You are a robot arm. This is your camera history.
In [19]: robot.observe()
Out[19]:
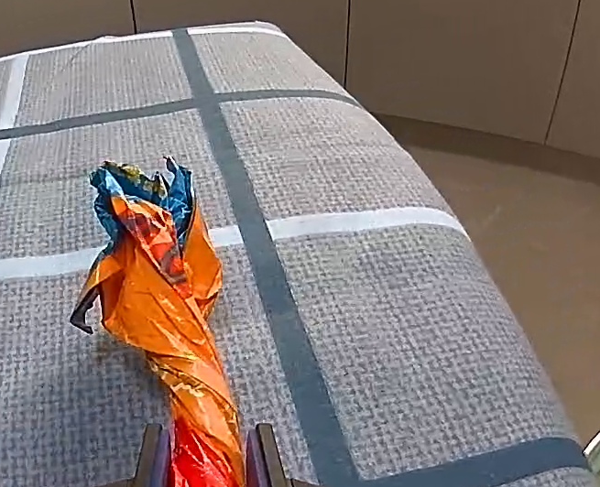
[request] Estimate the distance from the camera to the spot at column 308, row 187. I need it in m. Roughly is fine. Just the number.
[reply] 0.23
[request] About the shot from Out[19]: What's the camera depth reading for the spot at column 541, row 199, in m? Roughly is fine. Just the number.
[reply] 1.08
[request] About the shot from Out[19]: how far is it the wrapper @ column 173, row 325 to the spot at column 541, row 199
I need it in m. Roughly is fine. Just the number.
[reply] 1.09
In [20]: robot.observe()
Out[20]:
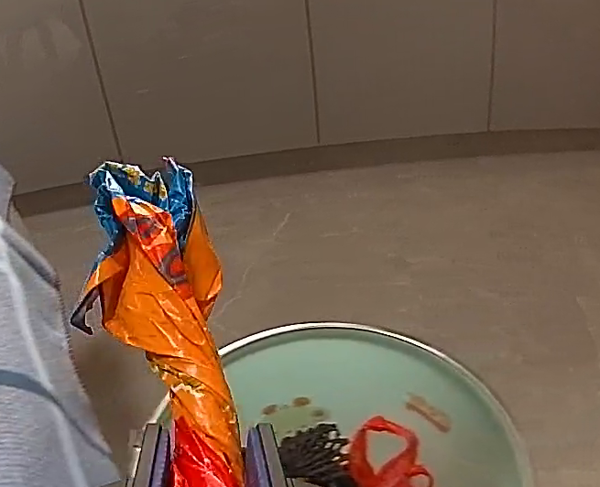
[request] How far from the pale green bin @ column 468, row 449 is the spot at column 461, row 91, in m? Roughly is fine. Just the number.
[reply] 1.01
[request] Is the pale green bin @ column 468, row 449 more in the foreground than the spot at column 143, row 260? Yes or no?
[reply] No
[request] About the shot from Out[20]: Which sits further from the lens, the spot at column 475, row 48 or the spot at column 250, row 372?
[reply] spot at column 475, row 48
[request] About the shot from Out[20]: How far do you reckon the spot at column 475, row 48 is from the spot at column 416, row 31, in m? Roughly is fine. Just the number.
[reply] 0.14
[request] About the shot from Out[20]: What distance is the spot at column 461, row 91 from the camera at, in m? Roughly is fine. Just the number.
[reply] 1.20
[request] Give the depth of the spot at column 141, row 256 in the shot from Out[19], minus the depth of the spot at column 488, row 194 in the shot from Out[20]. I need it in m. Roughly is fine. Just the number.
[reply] -1.06
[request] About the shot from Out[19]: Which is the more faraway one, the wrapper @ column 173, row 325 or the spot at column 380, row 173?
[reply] spot at column 380, row 173
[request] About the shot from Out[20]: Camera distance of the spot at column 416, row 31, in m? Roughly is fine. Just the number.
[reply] 1.10
